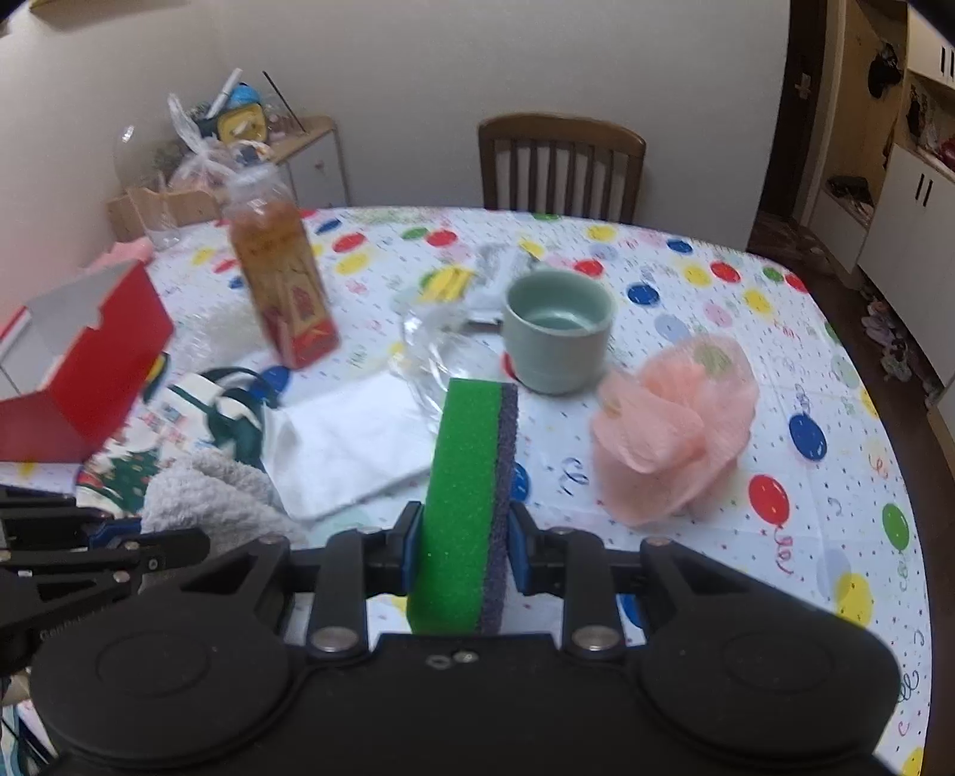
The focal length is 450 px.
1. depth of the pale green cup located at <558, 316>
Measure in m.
0.385 m.
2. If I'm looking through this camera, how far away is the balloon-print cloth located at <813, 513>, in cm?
27.1 cm.
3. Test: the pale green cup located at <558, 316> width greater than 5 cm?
Yes.
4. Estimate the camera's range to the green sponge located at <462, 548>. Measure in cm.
13.2 cm.
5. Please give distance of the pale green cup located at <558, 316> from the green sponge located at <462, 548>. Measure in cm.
29.4 cm.
